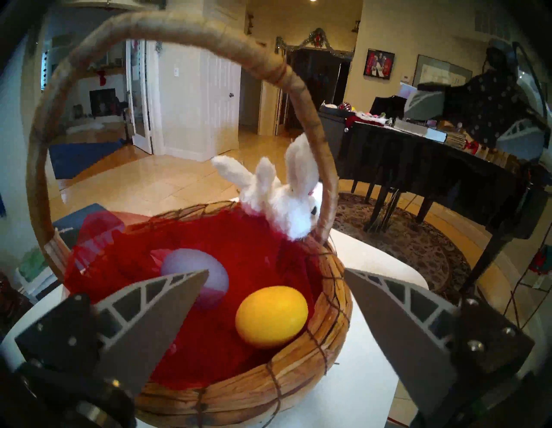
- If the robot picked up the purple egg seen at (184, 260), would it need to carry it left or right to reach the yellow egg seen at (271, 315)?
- Right.
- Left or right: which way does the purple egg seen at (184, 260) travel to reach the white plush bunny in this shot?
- Right.
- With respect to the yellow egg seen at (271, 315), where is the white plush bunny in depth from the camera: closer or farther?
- Farther.
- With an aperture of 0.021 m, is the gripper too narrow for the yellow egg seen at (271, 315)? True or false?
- True.
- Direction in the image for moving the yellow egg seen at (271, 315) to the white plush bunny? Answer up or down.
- Up.
